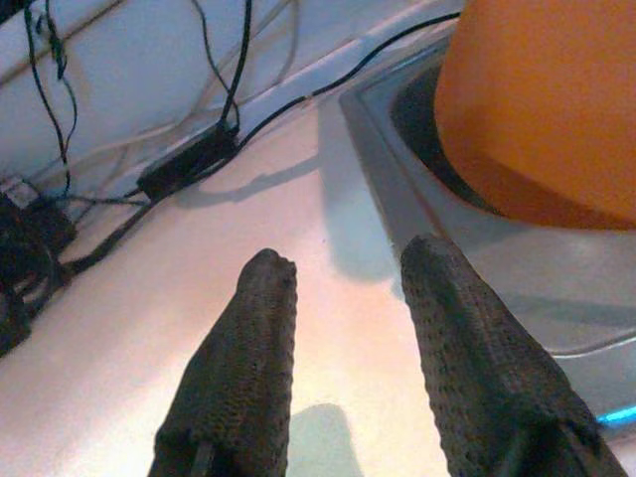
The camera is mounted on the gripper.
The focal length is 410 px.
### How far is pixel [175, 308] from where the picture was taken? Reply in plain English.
The camera is 264 mm from pixel [175, 308].

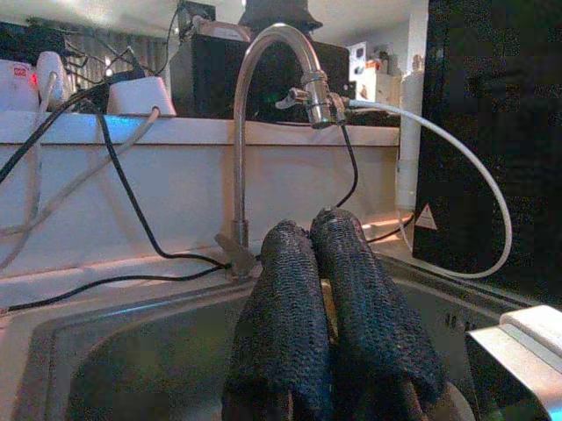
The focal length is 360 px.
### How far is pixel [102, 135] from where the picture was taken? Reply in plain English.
The camera is 425 mm from pixel [102, 135].

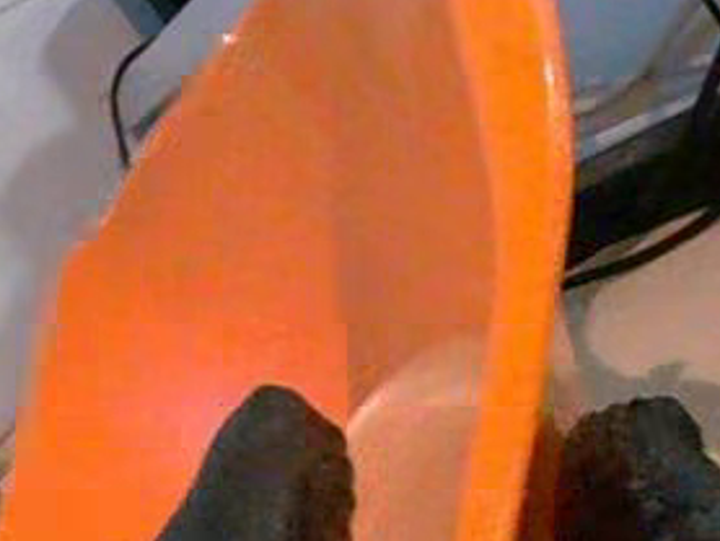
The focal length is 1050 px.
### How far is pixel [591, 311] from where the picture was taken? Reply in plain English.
The camera is 438 mm from pixel [591, 311].

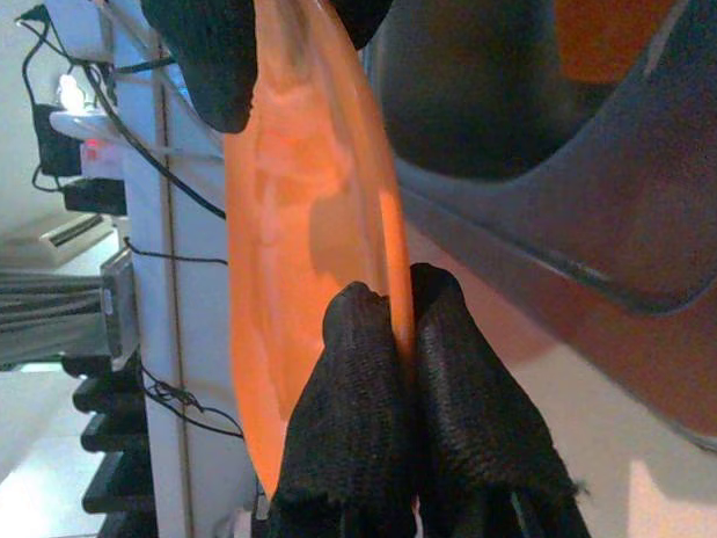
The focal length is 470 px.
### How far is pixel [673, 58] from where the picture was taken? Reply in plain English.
The camera is 98 mm from pixel [673, 58].

